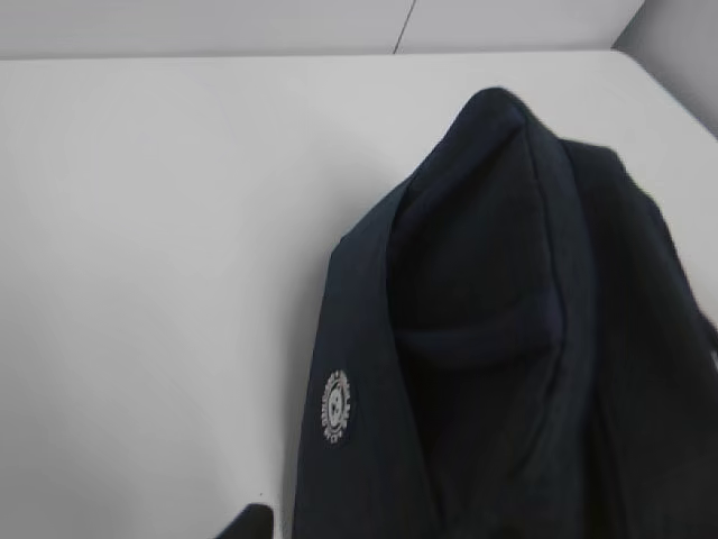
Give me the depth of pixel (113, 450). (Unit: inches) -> 12.5
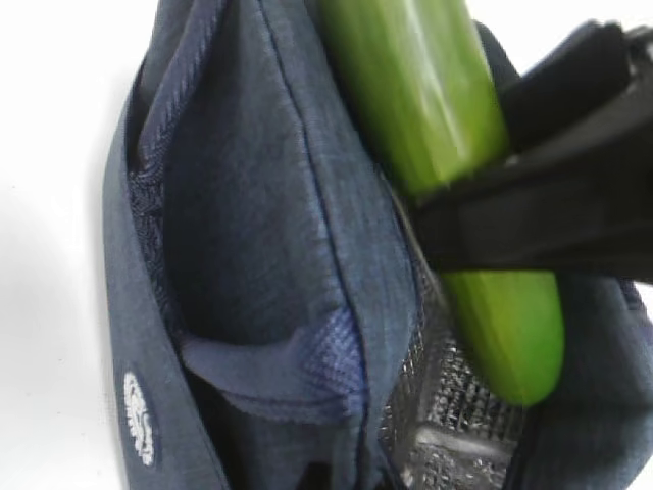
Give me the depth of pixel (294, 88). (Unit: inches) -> 4.5
